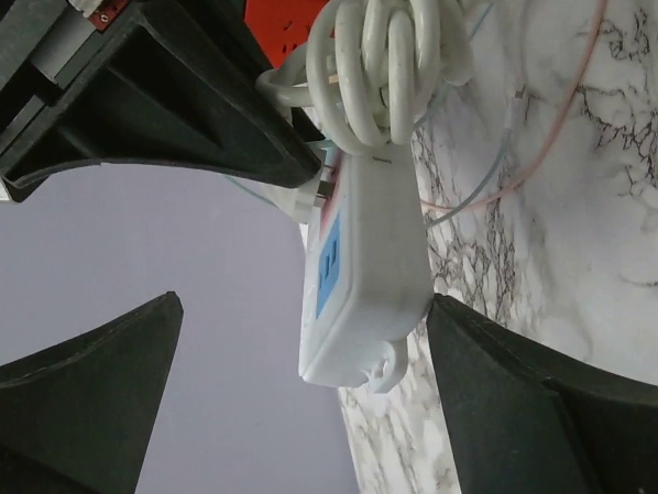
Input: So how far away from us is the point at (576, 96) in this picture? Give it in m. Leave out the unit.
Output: 0.204
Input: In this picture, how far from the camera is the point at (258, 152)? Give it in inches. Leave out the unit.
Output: 6.5
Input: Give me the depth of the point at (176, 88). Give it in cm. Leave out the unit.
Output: 15.1
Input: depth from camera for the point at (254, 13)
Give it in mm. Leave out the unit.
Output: 272
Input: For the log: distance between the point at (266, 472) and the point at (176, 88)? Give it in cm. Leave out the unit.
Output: 59.7
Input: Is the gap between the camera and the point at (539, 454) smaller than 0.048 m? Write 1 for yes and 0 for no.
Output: 0
